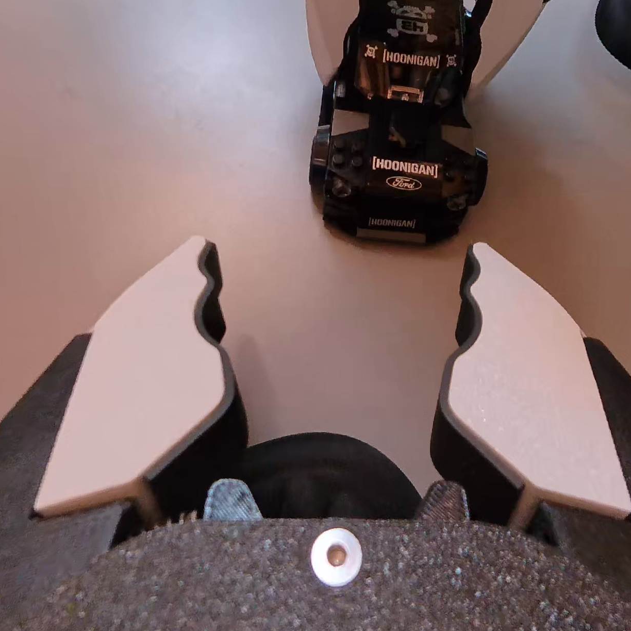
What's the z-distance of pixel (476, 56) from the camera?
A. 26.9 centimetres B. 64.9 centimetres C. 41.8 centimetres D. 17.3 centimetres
D.
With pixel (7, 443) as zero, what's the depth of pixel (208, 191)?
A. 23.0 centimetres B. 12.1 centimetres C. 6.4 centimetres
B.
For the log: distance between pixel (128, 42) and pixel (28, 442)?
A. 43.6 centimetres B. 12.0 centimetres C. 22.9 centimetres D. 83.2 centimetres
C.
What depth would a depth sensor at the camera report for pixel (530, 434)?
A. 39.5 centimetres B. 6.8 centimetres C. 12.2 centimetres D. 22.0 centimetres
B.
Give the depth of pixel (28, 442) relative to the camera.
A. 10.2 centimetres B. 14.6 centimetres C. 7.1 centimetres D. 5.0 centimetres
C.
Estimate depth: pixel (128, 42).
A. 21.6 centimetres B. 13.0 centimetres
A.
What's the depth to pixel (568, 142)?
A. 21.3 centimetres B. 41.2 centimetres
A.
